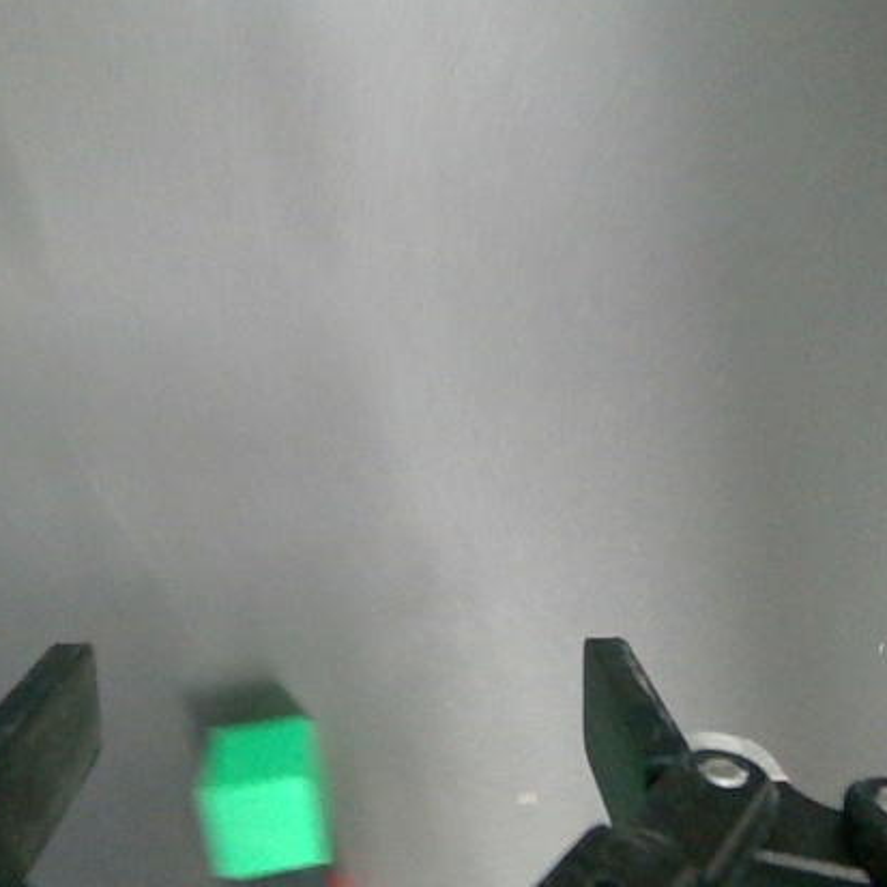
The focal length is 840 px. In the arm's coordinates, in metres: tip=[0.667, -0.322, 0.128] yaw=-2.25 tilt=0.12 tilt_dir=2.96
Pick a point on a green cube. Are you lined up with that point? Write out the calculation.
Green cube: pixel (265, 797)
Spot straight below the gripper: (344, 486)
Offset right in the image ≈ -0.031 m
Offset up in the image ≈ -0.105 m
Image right, in the arm's axes = (cos(yaw), sin(yaw)) = (cos(-2.25), sin(-2.25)) = (-0.628, -0.778)
Image up, in the arm's axes = (-sin(yaw), cos(yaw)) = (0.778, -0.628)
Move = offset right * image right + offset up * image up = -0.031 * (-0.628, -0.778) + (-0.105) * (0.778, -0.628) = (-0.062, 0.090) m
Target = tip + move = (0.667, -0.322) + (-0.062, 0.090) = (0.605, -0.232) m
Distance to move = sqrt((-0.062)^2 + 0.090^2) = 0.109 m
Lined up (within 0.02 m)? 0.109 >= 0.02, so no
